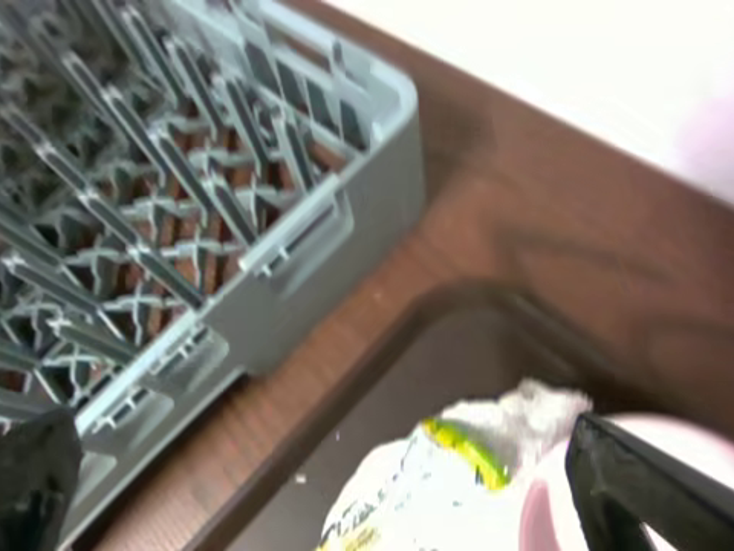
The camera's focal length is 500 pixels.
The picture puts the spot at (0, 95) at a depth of 412 millimetres.
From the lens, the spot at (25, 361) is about 301 millimetres away.
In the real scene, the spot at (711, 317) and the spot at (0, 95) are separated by 568 millimetres, point to point.
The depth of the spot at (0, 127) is 396 millimetres.
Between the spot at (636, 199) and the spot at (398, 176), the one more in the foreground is the spot at (398, 176).
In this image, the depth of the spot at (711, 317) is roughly 303 millimetres.
